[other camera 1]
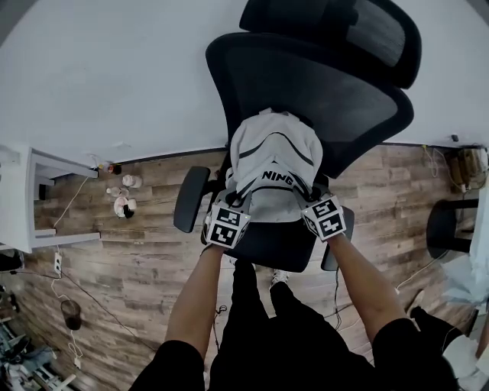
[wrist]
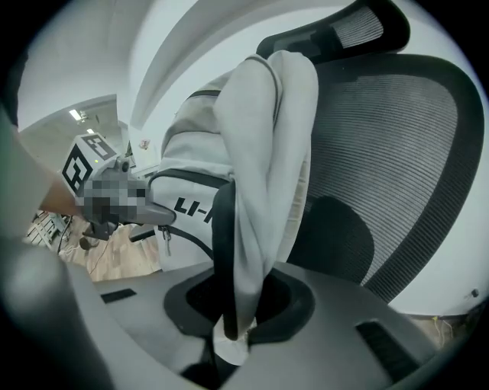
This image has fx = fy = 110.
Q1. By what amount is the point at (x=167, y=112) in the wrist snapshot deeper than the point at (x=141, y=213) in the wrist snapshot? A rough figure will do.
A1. 56 centimeters

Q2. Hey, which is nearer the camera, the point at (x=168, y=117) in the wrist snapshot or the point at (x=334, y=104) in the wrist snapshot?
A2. the point at (x=334, y=104) in the wrist snapshot

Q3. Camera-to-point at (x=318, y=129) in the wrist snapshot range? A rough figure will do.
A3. 18 centimeters

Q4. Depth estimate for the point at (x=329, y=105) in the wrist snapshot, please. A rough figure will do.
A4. 16 centimeters

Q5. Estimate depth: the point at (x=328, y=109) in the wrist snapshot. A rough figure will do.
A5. 16 centimeters

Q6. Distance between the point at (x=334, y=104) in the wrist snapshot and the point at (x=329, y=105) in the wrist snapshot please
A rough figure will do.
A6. 1 centimeter

